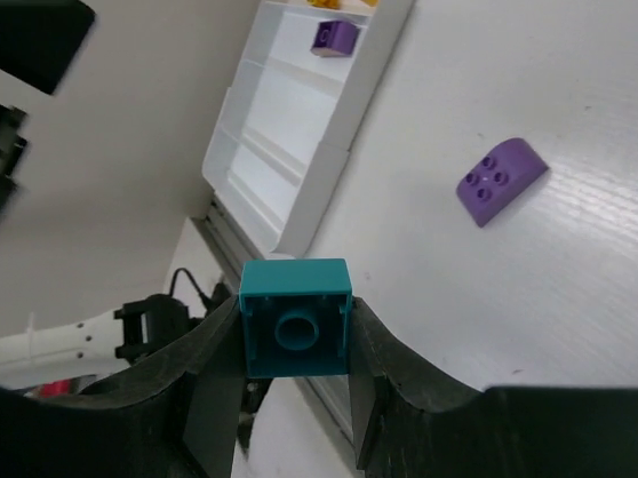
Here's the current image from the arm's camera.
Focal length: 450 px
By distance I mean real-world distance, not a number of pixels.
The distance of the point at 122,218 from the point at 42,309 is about 212 mm.
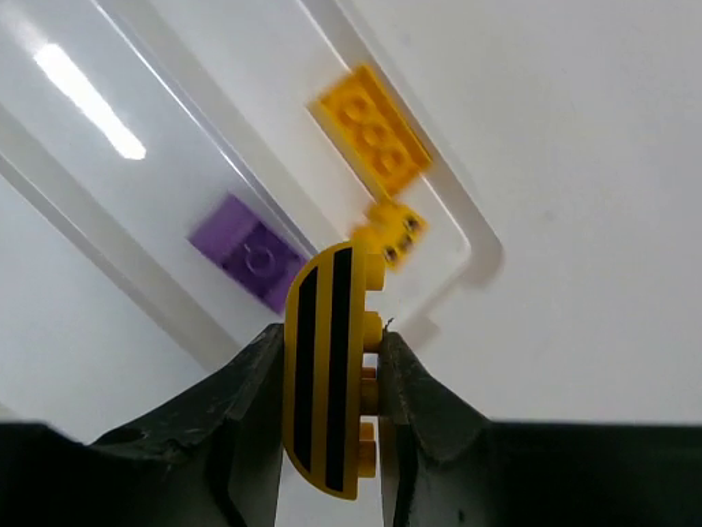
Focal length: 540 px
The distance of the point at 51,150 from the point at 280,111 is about 110 mm.
